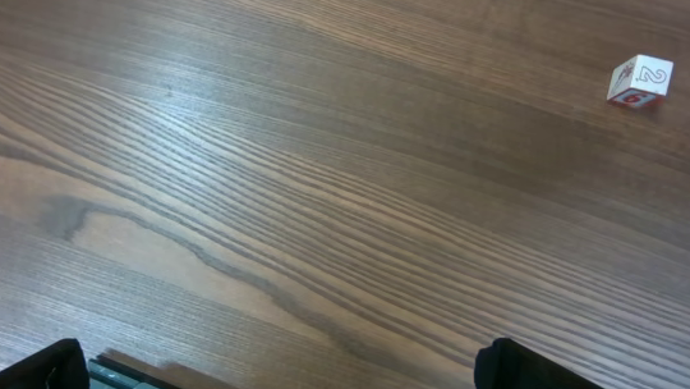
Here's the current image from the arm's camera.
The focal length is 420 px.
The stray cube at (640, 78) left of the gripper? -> nope
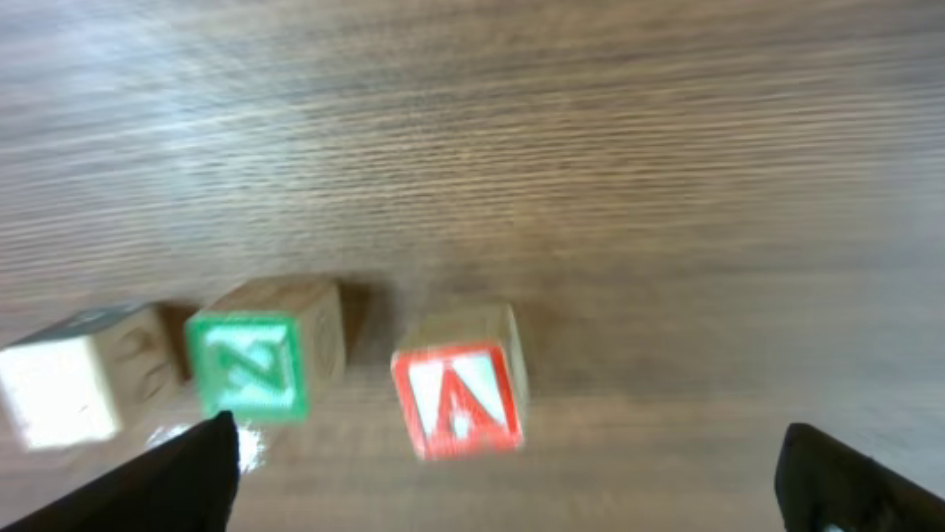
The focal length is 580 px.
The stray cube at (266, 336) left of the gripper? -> yep
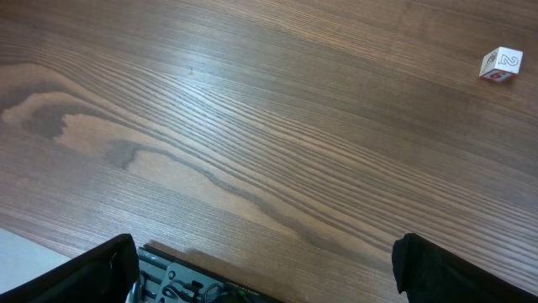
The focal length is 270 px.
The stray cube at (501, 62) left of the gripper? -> nope
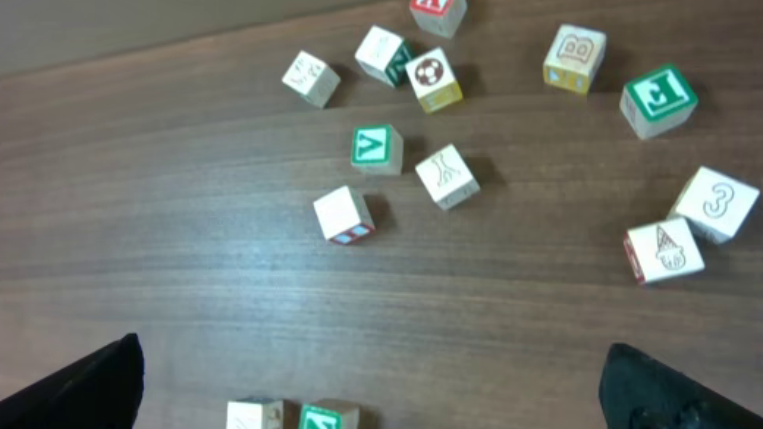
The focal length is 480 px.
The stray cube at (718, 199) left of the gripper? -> nope
